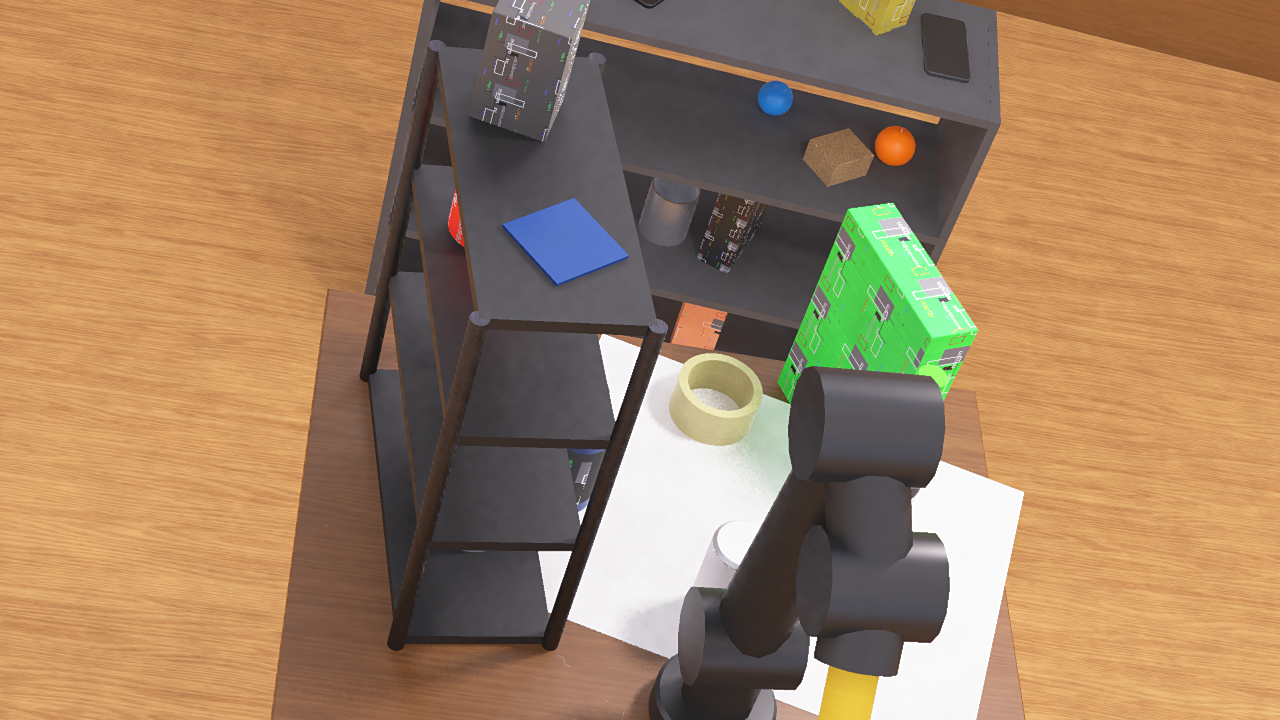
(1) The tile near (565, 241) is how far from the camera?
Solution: 1.93 meters
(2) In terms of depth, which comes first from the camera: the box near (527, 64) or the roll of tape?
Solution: the box
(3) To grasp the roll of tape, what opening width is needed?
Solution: 0.09 meters
